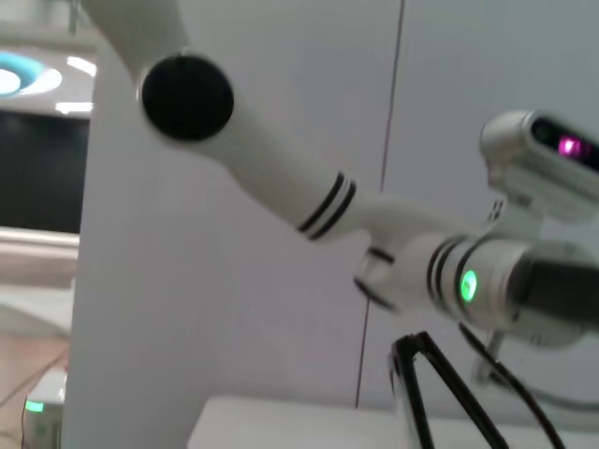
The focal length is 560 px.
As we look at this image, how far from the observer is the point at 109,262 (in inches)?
26.64

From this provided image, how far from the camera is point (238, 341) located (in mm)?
693

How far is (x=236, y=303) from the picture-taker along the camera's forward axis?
2.261 feet

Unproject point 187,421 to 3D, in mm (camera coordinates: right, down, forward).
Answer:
(-143, 237, 693)

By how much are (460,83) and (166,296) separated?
0.437 m

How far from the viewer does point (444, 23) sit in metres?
0.682

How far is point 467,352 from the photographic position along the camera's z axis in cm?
71.5

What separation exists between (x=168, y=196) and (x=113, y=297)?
0.137m

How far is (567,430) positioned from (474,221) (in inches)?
11.57

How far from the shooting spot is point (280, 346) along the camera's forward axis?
69.7 centimetres

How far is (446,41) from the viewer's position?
68.3 cm

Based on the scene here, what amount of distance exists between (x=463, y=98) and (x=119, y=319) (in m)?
0.491

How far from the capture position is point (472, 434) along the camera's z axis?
2.173ft

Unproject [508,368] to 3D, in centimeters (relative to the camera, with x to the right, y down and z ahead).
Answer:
(25.7, 18.0, 72.4)
